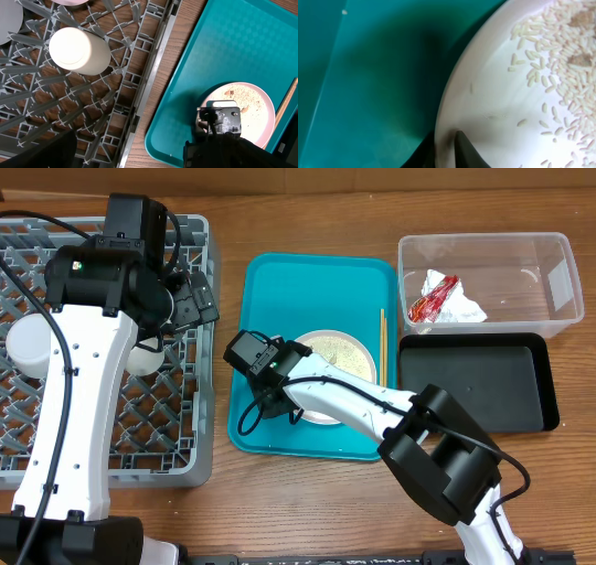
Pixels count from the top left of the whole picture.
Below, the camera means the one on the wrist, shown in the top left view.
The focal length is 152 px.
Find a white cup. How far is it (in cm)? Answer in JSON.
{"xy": [76, 50], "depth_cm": 19.7}
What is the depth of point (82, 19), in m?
0.298
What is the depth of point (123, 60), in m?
0.311
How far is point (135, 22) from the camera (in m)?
0.306
